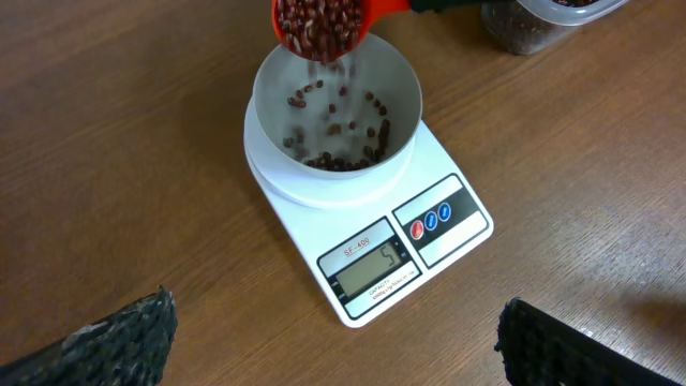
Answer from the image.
1. Give the vertical distance between the gripper's pointing direction and the bowl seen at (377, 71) in the hand-mounted camera view. In m, please. Tell me briefly.
I'd say 0.037 m up.
2. How far to the left or right of where the gripper is pointing is the display? In m, please. Tell me briefly.
It's 0.026 m to the right.
3. The bowl — left of the gripper or not? True or false?
false
4. What's the lateral misalignment of the white scale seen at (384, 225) relative to the jaws? In m, please. Tell me briefly.
For the white scale: 0.034 m to the right.
